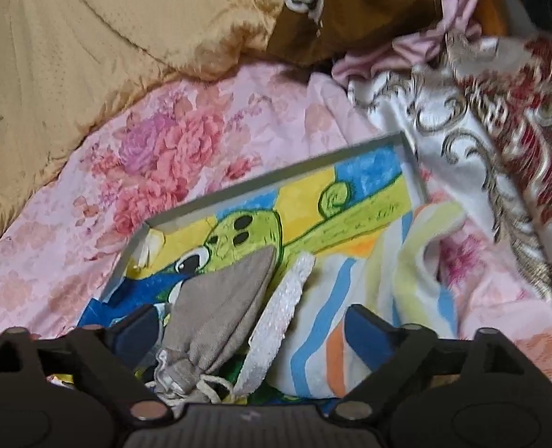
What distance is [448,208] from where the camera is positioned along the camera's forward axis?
169 mm

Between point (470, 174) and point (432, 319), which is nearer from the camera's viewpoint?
point (432, 319)

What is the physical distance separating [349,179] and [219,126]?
1.029 feet

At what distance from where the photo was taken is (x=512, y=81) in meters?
0.205

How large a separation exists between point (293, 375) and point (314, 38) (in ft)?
1.650

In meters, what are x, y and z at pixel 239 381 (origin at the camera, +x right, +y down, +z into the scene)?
(-0.021, 0.095, 0.195)

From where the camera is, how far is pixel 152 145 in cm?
60.4

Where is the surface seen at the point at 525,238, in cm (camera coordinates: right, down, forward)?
(15.8, 0.9, 18.0)

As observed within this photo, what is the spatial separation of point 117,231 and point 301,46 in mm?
417

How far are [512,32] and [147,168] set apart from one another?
602mm

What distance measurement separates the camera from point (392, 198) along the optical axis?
291 mm

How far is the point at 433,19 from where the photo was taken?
1.021 ft

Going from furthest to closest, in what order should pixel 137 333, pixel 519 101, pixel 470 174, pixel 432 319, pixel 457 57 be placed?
pixel 457 57 > pixel 470 174 > pixel 519 101 > pixel 432 319 > pixel 137 333

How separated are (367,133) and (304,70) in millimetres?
278

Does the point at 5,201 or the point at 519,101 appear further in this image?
the point at 5,201

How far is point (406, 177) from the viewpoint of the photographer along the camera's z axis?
0.972 feet

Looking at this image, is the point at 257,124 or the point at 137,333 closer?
the point at 137,333

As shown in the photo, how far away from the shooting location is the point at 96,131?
0.671m

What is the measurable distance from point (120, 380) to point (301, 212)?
0.950 ft

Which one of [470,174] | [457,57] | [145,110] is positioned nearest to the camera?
[470,174]

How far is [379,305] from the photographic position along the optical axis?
0.187m

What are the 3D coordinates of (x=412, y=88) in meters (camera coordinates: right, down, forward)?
(0.158, -0.153, 0.358)

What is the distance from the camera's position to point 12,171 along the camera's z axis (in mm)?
784
